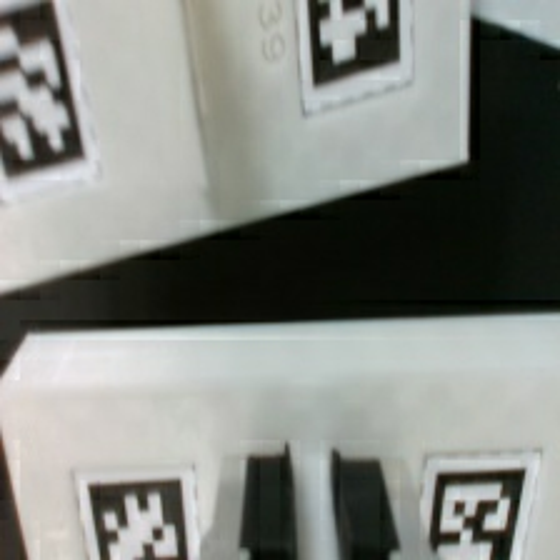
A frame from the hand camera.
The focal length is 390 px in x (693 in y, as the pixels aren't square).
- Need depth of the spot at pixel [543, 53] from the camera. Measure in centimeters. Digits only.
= 10.5
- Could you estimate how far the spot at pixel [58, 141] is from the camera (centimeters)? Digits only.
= 9.4
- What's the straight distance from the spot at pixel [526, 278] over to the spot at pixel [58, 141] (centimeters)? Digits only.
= 13.0
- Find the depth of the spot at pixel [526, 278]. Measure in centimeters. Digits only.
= 11.9
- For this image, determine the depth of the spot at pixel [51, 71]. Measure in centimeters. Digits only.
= 9.0
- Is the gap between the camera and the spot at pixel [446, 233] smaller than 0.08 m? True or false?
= False
